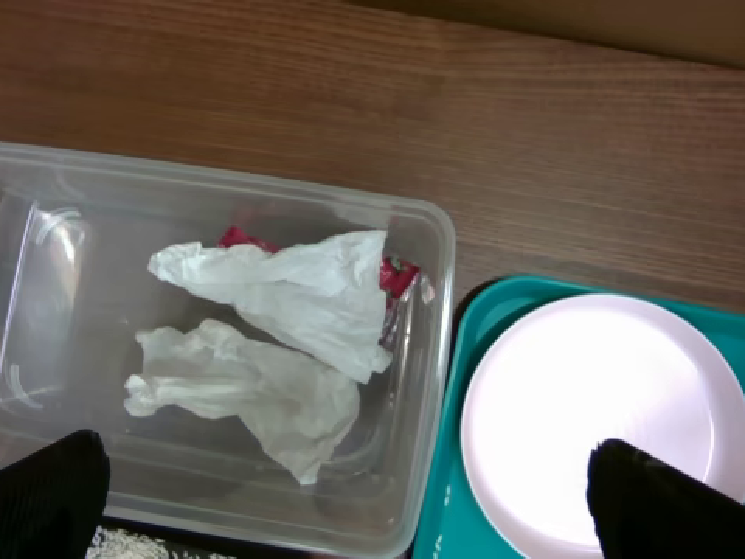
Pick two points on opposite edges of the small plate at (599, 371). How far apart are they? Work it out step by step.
True size ≈ 18.4 cm
Opposite edges: (468, 471), (731, 369)
Apparent size = √((731 − 468)² + (471 − 369)²) = 282 px
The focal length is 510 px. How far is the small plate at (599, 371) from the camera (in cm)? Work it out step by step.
Distance from the camera = focal length × true size ÷ apparent size = 510 × 18.4 ÷ 282 = 33.3 cm
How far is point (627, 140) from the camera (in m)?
0.365
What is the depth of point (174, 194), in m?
0.313
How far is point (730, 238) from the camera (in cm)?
35.6
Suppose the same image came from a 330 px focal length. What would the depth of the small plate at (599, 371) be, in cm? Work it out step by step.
Distance from the camera = focal length × true size ÷ apparent size = 330 × 18.4 ÷ 282 = 21.5 cm
